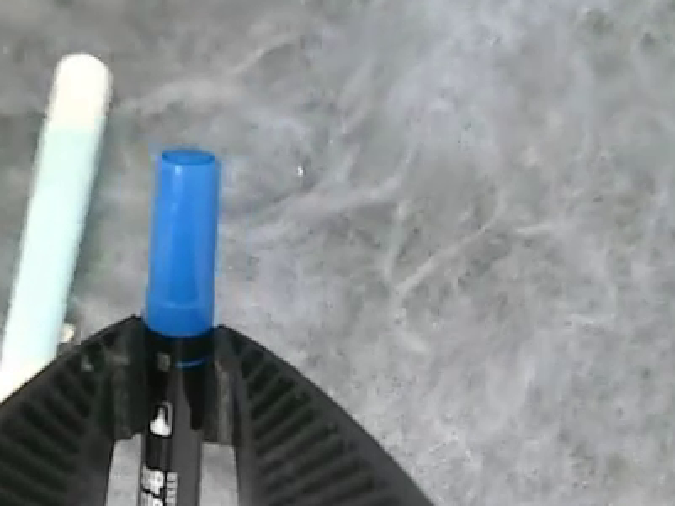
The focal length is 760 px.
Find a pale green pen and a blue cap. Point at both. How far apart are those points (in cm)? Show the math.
Pale green pen: pixel (51, 234), depth ≈ 16.7 cm
Blue cap: pixel (186, 241), depth ≈ 11.8 cm
Difference in the image plane ≈ 3.3 cm
Depth difference = 16.7 − 11.8 = 4.9 cm
Total distance = √(difference in the image plane² + depth difference²) = √(3.3² + 4.9²) = 5.9 cm
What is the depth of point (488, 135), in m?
0.168
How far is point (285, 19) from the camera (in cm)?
15.9
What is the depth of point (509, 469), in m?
0.194
